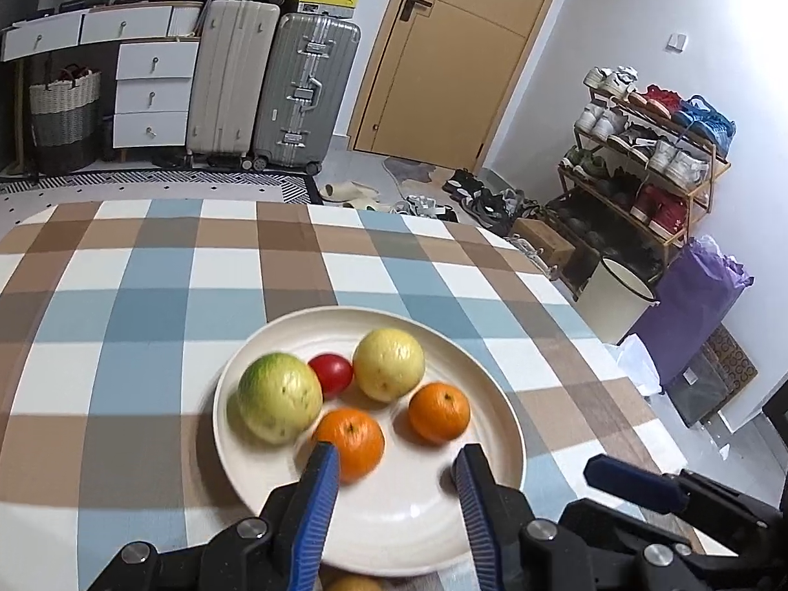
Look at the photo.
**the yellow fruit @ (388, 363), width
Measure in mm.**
approximately 50 mm

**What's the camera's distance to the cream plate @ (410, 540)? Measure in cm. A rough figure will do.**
approximately 21 cm

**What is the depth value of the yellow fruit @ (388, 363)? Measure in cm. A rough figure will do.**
approximately 24 cm

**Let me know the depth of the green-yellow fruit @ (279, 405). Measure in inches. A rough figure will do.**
approximately 8 in

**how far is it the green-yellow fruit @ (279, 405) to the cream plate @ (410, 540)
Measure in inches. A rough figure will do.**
approximately 4 in

